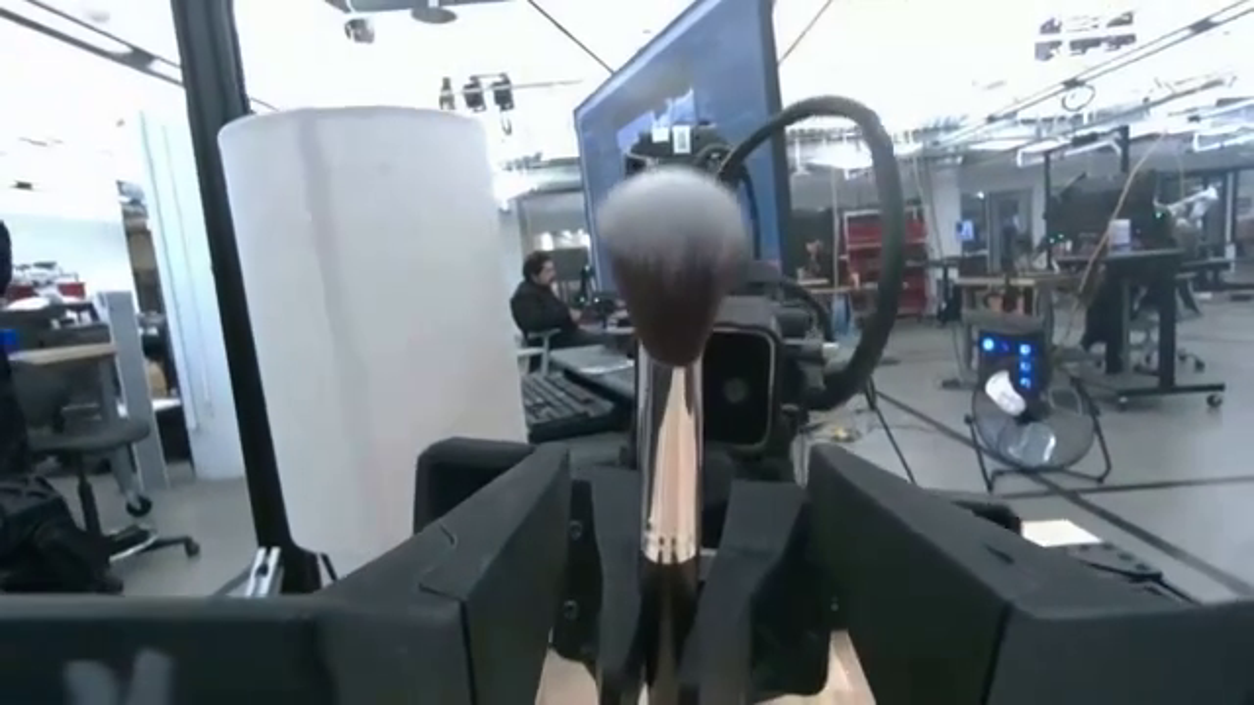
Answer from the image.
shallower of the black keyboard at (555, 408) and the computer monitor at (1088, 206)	The black keyboard.
